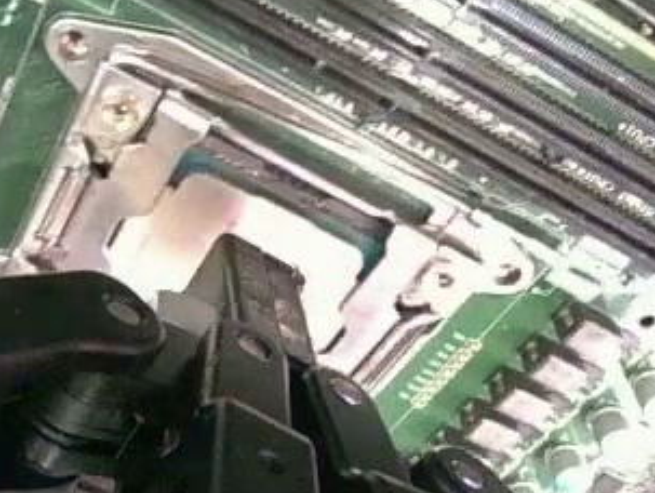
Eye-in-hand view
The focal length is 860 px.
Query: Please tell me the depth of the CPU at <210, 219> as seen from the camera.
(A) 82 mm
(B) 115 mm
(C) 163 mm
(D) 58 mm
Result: C
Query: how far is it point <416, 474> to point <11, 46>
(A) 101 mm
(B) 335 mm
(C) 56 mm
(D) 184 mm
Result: A
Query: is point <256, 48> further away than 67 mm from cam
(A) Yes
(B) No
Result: A
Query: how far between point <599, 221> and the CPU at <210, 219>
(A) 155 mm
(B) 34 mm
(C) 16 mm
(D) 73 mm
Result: D
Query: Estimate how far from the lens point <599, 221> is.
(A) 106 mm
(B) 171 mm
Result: B
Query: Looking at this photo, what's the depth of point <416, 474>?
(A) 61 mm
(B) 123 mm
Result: B
